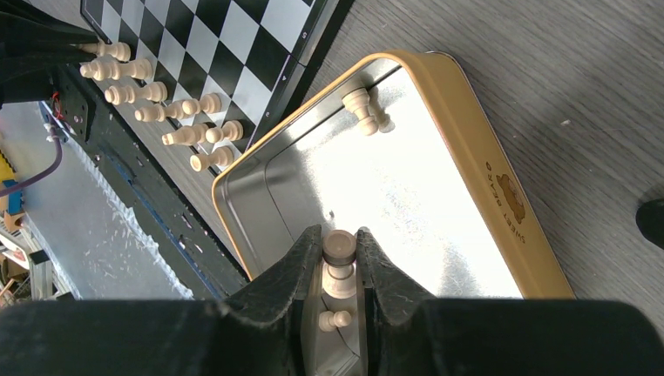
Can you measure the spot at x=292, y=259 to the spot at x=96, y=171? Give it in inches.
about 20.7 inches
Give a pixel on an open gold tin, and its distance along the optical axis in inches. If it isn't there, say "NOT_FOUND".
x=489, y=159, 7.1 inches
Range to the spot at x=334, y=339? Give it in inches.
about 12.1 inches
